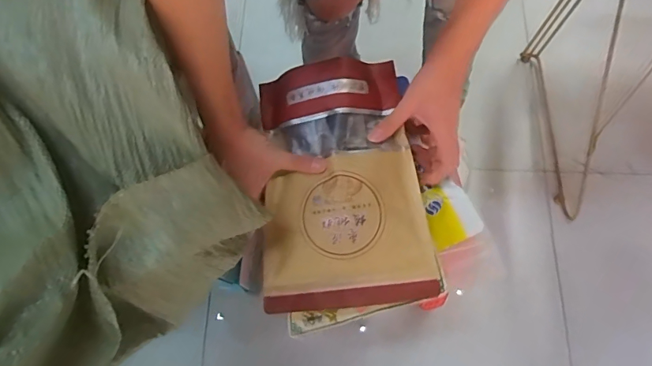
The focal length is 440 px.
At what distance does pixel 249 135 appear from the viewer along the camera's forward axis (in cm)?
50.7

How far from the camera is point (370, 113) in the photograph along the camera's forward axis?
0.54m

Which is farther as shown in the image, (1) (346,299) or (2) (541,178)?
(2) (541,178)

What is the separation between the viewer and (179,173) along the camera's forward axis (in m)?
0.38

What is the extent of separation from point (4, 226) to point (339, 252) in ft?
1.01

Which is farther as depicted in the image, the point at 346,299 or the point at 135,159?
the point at 346,299

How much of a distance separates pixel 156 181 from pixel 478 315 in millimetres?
836

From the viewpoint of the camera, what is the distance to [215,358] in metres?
0.93

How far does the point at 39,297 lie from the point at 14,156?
118 mm

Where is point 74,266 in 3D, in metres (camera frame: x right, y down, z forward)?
(-0.202, 0.067, 0.354)

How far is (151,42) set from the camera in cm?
37.2

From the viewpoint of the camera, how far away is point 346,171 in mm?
510

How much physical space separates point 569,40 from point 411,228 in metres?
0.88

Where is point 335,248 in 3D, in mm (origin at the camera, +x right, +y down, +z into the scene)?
(10, 74, 493)

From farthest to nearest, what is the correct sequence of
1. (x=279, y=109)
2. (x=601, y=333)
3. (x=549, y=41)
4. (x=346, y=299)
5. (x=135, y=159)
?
(x=549, y=41), (x=601, y=333), (x=279, y=109), (x=346, y=299), (x=135, y=159)

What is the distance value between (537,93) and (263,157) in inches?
35.15

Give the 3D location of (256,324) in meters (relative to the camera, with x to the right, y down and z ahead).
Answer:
(-0.153, 0.314, 0.978)

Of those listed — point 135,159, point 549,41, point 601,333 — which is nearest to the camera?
point 135,159

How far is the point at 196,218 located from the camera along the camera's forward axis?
1.272 feet

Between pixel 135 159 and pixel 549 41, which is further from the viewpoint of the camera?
pixel 549 41

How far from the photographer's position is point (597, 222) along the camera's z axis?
40.15 inches

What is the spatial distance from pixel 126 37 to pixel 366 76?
281 millimetres

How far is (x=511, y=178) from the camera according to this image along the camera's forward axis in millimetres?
1088
